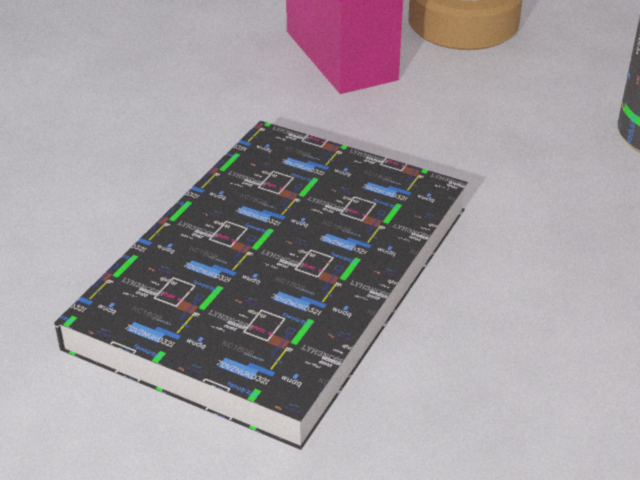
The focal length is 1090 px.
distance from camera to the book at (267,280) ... 24.2 in
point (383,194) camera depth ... 26.6 in
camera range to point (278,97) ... 31.6 in
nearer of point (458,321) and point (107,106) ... point (458,321)
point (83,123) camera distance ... 30.6 in
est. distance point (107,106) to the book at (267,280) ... 9.8 in
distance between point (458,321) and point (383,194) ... 3.9 in
